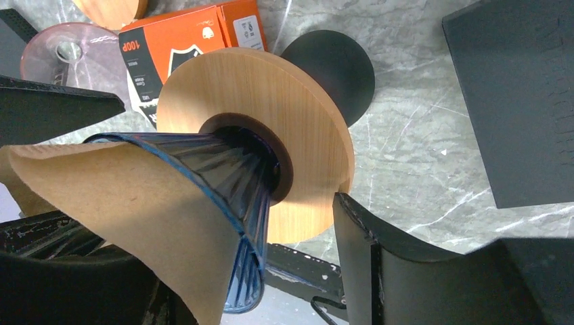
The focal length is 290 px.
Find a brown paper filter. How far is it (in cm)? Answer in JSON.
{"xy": [106, 182], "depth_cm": 7.9}
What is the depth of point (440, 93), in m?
0.238
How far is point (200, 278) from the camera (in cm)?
8.3
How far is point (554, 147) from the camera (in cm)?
20.3
